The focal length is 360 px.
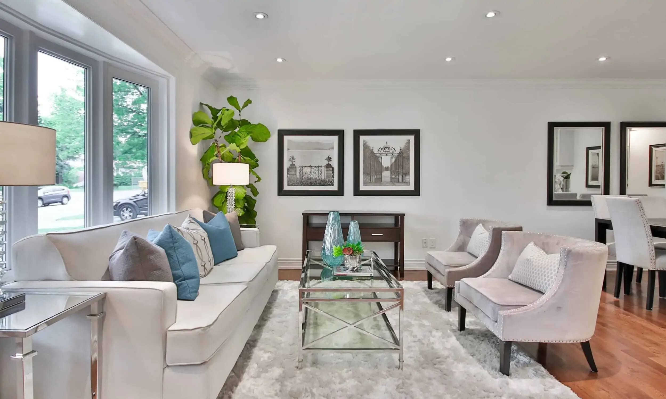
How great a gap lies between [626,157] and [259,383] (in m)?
5.16

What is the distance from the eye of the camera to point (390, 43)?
11.1ft

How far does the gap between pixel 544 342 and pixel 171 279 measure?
230 cm

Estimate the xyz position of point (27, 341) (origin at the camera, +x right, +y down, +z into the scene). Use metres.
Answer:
(-1.01, 0.47, 1.20)

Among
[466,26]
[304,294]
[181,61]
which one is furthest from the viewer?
[181,61]

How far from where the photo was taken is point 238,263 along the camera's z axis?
294 cm

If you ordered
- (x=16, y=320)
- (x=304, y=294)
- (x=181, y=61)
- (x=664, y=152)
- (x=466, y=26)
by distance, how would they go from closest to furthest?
1. (x=16, y=320)
2. (x=304, y=294)
3. (x=466, y=26)
4. (x=181, y=61)
5. (x=664, y=152)

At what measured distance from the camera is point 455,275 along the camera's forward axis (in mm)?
3006

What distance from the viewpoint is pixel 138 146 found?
3340 millimetres

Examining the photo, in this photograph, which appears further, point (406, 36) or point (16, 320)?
point (406, 36)

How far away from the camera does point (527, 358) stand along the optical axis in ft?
7.41

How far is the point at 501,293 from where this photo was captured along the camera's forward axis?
7.34ft

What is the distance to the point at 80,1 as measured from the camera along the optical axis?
224cm

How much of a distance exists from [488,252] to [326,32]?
2301mm

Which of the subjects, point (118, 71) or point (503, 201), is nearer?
point (118, 71)

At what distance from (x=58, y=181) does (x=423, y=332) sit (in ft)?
9.13

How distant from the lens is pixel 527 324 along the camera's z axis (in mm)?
2021

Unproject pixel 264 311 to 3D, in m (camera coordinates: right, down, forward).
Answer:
(-0.57, 0.95, 3.06)

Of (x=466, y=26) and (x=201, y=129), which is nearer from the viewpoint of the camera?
(x=466, y=26)

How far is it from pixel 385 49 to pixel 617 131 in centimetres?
337

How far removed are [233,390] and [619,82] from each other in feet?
18.2

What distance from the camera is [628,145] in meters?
4.62

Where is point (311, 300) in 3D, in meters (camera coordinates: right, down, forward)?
(-0.13, 0.60, 2.15)
